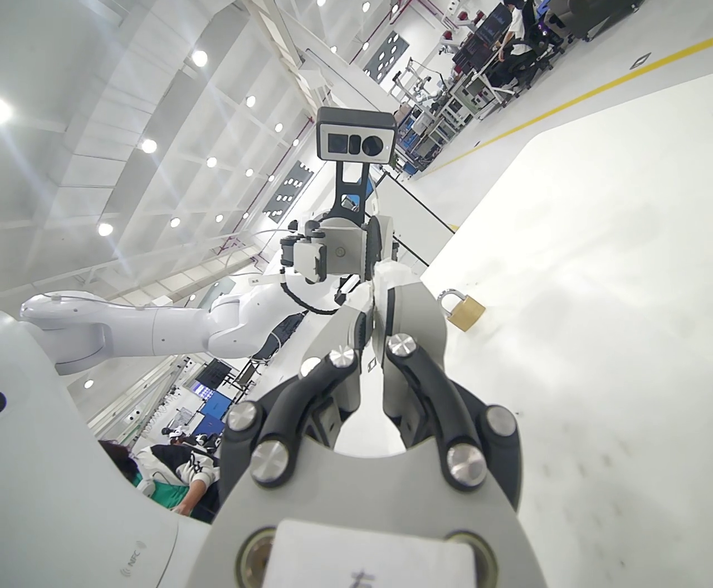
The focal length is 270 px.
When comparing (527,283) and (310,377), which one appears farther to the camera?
(527,283)

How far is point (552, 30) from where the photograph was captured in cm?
295.2

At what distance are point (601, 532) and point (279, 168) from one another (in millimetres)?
7008

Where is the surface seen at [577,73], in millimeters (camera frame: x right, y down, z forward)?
(2129, -1899, 2373)

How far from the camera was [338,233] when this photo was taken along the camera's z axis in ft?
0.729

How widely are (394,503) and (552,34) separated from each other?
190.84 inches

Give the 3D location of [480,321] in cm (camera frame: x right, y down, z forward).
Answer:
(16.6, 6.1, 34.7)

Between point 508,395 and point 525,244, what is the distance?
226 mm

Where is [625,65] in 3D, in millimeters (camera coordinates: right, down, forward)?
(1915, -1459, 1685)

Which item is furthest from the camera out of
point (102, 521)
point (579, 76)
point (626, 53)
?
point (579, 76)

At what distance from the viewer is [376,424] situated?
1.320 ft

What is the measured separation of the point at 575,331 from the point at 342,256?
21.9cm

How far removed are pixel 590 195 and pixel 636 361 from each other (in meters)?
0.236

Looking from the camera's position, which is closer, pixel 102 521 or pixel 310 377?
pixel 310 377

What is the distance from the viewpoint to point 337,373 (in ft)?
0.266

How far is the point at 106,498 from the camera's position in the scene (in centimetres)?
28.4

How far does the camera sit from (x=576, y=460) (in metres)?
0.166

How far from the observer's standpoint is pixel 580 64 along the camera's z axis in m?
2.434

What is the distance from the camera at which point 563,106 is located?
7.173 feet

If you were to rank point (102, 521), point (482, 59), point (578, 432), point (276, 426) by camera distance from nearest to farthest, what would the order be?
point (276, 426) → point (578, 432) → point (102, 521) → point (482, 59)

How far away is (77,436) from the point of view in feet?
1.007

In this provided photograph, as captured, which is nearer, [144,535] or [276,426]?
[276,426]

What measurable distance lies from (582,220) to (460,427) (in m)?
0.361
